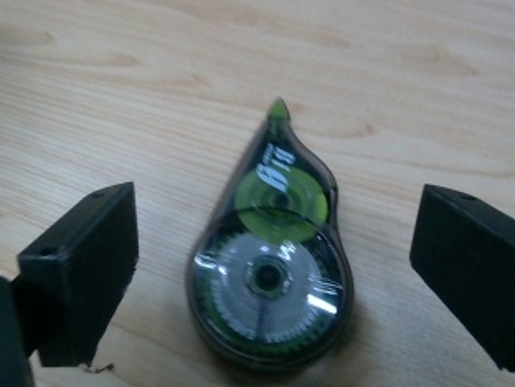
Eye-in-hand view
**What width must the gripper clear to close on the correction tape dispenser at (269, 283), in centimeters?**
5 centimeters or so.

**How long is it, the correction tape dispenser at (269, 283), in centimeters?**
around 7 centimeters

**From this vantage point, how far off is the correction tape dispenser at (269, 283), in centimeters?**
Approximately 10 centimeters.

